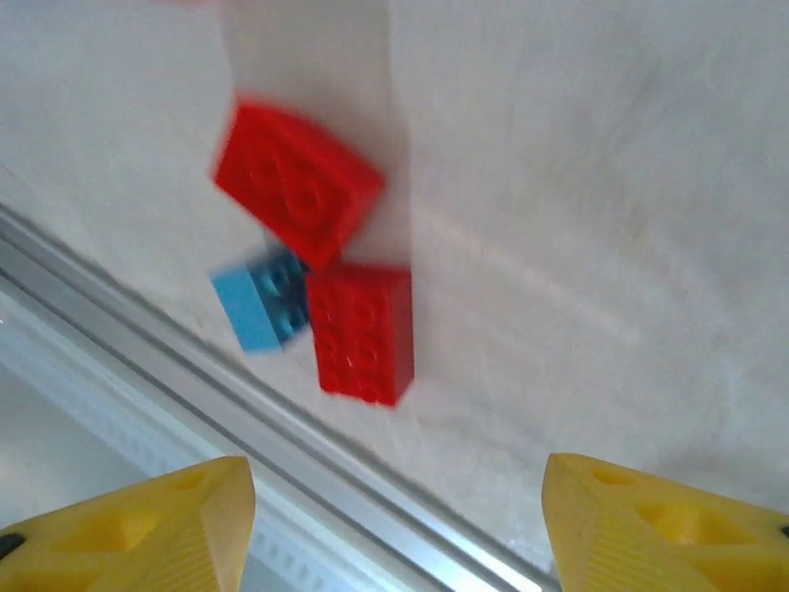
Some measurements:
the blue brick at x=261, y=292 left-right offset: Left: 4.5 cm
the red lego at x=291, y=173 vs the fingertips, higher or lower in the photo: Higher
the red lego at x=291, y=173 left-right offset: Left: 3.1 cm
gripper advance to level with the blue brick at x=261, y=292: 7.9 cm
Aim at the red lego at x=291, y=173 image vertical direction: Up
